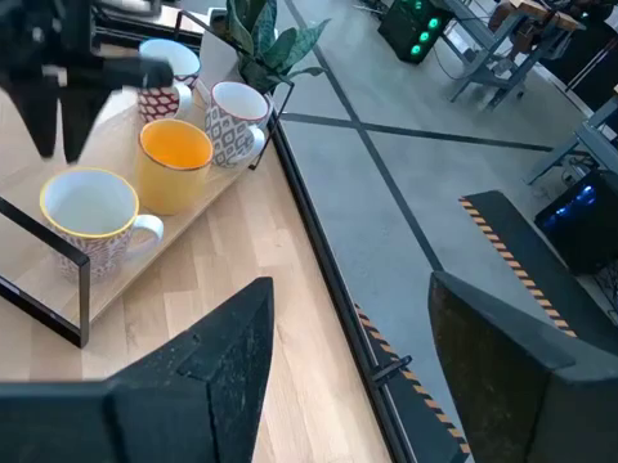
Q1. I want to know how far the patterned mug at x=90, y=220 is from the camera. Give it in mm. Digits only.
A1. 411

Q2. Can you tell how far point x=278, y=332 is from the camera? Give it in mm. Digits only.
A2. 553

Q3. What is the range offset of point x=495, y=115 behind point x=110, y=67? Give it in mm. Digits only.
A3. 2986

Q4. Point x=40, y=133 is it farther from camera than point x=344, y=332?
A4. no

Q5. Please determine how far apart the patterned mug at x=90, y=220 and point x=344, y=332 are. Give it in mm. Digits only.
A5. 356

